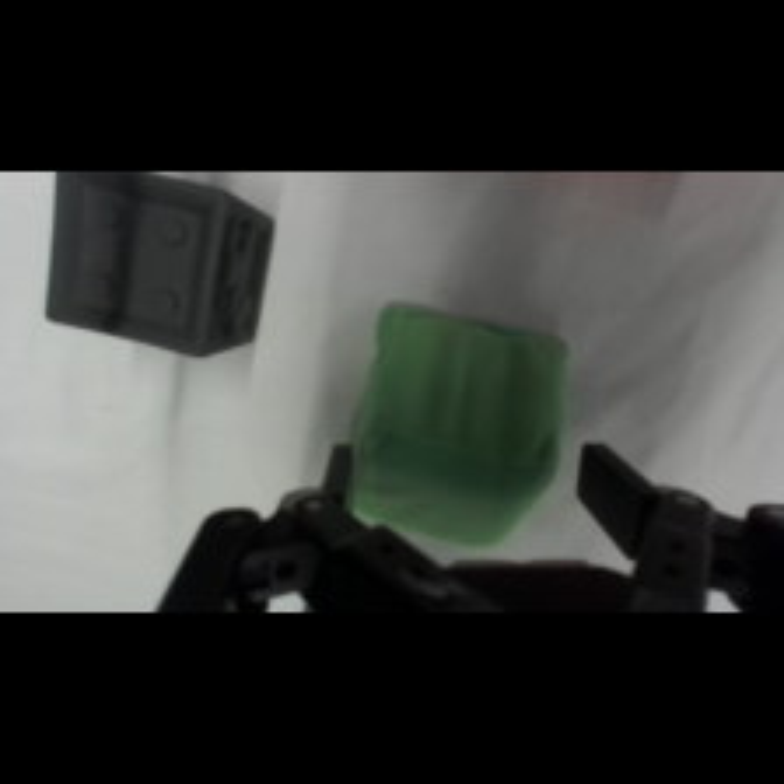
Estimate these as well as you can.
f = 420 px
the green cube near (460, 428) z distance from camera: 157 mm
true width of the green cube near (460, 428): 75 mm
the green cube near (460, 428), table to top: 46 mm
